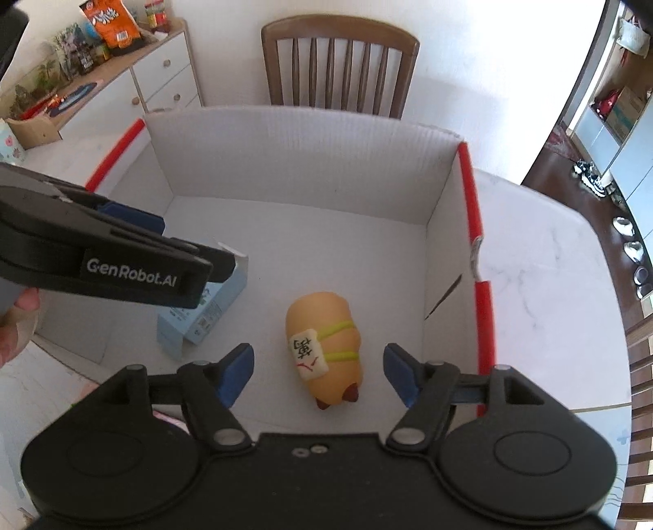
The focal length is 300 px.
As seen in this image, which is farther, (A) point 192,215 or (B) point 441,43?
(B) point 441,43

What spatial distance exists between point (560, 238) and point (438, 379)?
1.155 feet

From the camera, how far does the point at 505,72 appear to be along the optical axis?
2.163 feet

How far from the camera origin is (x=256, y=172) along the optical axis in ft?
0.876

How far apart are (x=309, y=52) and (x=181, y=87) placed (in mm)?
443

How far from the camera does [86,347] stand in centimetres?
19.6

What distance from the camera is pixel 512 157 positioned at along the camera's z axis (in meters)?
0.938

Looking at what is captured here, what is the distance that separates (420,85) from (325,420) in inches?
39.21

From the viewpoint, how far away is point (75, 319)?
0.593 feet

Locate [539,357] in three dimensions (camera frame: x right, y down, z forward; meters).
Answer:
(0.209, 0.075, 0.228)

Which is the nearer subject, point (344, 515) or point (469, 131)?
point (344, 515)

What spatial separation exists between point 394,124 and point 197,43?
3.291 ft

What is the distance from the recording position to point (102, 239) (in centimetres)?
7.0

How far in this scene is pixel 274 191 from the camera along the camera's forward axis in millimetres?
286

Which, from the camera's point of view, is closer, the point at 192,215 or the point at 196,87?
the point at 192,215

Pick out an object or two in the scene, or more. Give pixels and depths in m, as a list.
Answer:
- toy [327, 347]: 0.185 m
- carton [204, 314]: 0.216 m

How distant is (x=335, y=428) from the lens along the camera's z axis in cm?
20.3

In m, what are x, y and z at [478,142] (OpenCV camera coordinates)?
(0.583, -0.503, 0.933)
